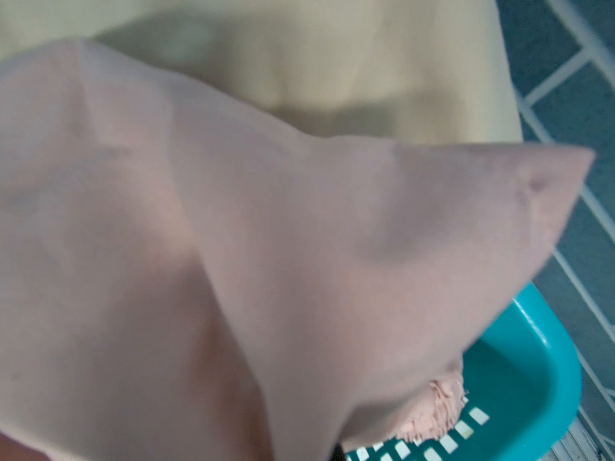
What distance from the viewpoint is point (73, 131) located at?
8.0 cm

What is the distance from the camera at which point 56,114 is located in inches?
3.14

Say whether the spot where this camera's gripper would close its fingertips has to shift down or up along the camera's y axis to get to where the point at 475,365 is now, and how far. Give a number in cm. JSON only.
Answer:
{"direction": "down", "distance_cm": 2.6}

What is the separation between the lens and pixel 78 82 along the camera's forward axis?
8.0cm

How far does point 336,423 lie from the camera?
72 millimetres

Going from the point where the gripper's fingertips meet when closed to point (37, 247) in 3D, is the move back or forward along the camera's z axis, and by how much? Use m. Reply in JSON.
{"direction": "back", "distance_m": 0.019}

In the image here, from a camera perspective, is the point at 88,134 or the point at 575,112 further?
the point at 575,112

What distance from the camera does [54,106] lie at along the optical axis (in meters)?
0.080

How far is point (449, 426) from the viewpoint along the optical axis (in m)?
0.142

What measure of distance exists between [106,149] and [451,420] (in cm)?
19.7

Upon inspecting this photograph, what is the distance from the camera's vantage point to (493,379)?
152mm

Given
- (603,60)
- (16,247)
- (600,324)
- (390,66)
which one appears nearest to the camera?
(16,247)

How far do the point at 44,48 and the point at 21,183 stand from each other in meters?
0.040

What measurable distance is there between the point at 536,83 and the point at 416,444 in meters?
0.210

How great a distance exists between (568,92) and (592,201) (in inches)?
2.53

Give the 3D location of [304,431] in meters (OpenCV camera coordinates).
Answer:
(-0.001, 0.050, 0.068)

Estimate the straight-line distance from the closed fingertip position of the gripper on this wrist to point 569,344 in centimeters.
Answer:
13.8

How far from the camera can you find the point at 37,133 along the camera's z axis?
0.079 meters

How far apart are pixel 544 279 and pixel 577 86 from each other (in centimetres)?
14.4

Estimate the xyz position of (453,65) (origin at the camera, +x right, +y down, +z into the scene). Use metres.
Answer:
(0.055, -0.058, 0.102)

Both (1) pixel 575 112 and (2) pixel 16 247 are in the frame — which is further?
(1) pixel 575 112

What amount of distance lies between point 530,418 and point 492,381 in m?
0.024

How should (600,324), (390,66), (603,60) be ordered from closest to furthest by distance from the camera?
(390,66), (603,60), (600,324)

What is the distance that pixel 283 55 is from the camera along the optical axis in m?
0.095

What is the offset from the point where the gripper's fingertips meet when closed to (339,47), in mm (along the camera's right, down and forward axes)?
(16, -116, 5)

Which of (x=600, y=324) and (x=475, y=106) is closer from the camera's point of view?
(x=475, y=106)

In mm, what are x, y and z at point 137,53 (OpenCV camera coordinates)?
(-57, -55, 87)
